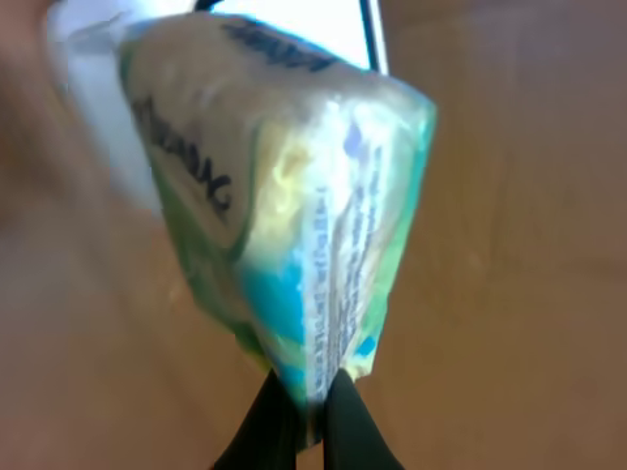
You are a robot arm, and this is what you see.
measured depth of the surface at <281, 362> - 75 mm
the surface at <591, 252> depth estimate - 241 mm
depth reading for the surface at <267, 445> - 61 mm
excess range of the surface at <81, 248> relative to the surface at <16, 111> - 26 mm
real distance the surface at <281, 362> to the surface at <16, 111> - 164 mm
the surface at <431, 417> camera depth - 414 mm
